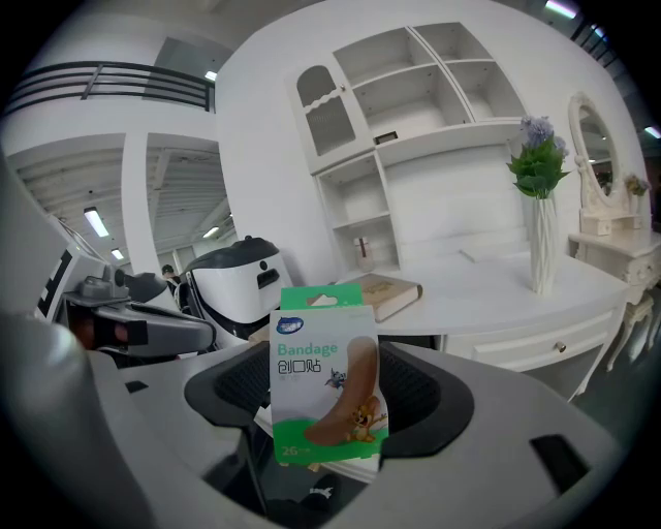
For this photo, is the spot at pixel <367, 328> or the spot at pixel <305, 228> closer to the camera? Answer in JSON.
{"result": "spot at pixel <367, 328>"}
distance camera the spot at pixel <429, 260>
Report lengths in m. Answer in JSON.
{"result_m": 0.65}
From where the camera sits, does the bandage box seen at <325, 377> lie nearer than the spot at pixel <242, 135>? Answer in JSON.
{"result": true}
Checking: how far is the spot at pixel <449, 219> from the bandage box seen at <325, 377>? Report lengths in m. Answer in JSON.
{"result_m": 0.87}
